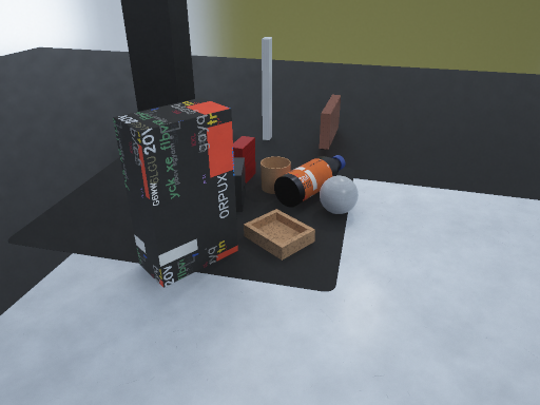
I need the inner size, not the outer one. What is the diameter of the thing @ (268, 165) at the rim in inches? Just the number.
2

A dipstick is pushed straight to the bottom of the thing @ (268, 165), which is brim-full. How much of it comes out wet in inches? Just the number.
2

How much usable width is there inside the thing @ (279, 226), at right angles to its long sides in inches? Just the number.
2

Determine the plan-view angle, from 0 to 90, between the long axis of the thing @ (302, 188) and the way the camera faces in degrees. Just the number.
40

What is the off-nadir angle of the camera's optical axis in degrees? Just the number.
61

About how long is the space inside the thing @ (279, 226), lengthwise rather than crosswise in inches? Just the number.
3

